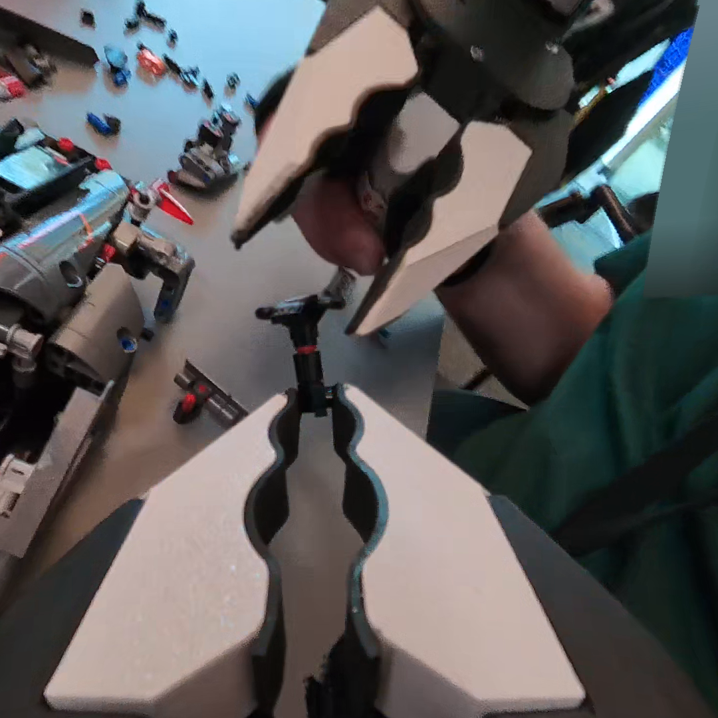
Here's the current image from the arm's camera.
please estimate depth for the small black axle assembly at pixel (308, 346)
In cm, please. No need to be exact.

14 cm

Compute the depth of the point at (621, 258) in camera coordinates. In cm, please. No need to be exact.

39 cm

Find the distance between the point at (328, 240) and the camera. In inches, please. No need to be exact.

10 in

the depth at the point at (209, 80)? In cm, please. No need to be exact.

43 cm

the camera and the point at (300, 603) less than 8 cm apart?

no

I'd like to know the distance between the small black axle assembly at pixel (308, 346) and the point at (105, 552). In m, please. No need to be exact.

0.08 m

